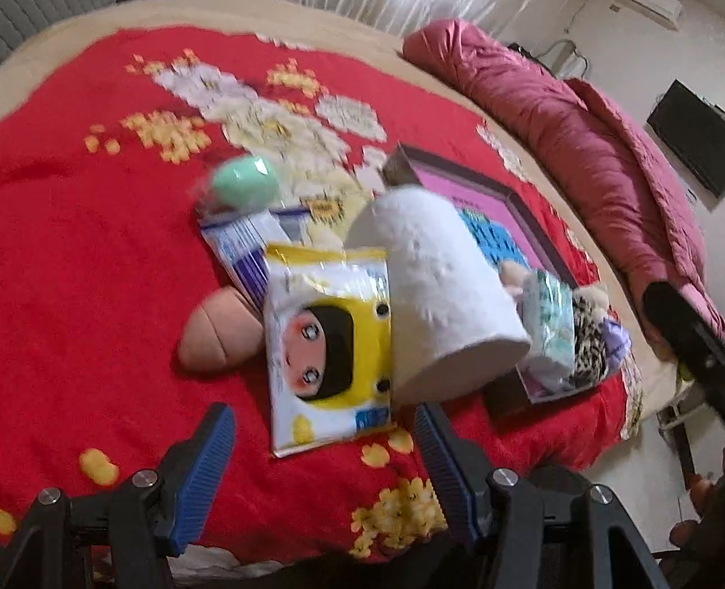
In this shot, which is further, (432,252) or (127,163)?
(127,163)

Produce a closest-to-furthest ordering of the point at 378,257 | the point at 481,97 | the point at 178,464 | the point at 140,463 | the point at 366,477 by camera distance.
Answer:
1. the point at 178,464
2. the point at 140,463
3. the point at 366,477
4. the point at 378,257
5. the point at 481,97

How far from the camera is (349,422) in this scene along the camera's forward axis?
7.19 inches

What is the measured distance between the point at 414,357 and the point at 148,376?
14.0 cm

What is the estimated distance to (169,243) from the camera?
0.20 metres

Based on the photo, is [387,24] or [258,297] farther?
[387,24]

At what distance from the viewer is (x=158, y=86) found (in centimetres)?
32.4

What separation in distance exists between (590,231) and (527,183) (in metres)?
0.26

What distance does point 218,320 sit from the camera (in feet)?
0.54

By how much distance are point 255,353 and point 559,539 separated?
0.16 meters

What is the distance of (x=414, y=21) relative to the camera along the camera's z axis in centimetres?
220.1

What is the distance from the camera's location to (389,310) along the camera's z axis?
192 millimetres

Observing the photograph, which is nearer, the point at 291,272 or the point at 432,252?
the point at 291,272

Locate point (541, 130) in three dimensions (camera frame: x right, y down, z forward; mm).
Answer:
(540, -490, 860)

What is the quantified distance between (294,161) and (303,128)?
9.1 centimetres

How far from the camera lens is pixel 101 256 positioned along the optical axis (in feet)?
0.57

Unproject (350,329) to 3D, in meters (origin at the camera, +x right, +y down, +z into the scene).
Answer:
(-0.006, 0.018, 0.183)

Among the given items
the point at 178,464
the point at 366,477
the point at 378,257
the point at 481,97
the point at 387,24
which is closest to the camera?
the point at 178,464

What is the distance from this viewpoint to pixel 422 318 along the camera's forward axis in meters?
0.18

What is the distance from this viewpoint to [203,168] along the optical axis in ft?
0.85

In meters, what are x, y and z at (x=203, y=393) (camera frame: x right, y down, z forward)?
(-0.081, 0.051, 0.162)

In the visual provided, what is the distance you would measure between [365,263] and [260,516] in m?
0.15

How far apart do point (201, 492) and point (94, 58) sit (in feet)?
1.92
